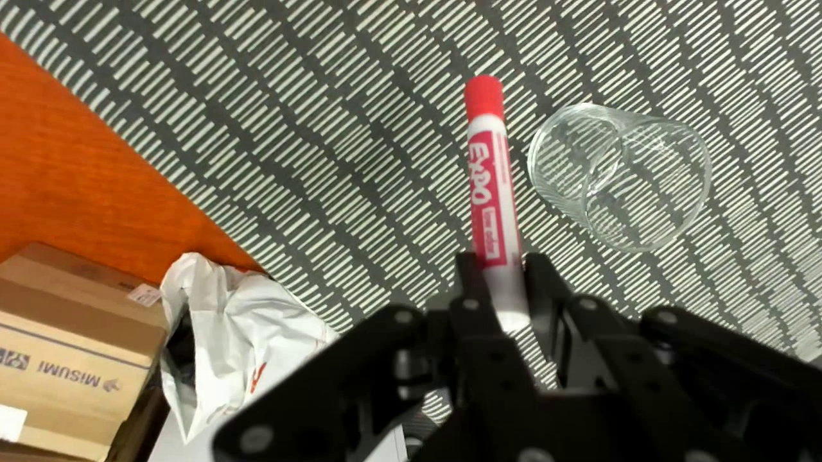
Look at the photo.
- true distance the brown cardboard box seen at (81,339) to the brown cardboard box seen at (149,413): 9.8 in
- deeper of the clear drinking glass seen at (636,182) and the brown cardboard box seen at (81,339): the brown cardboard box
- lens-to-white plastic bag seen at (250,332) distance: 31.5 in
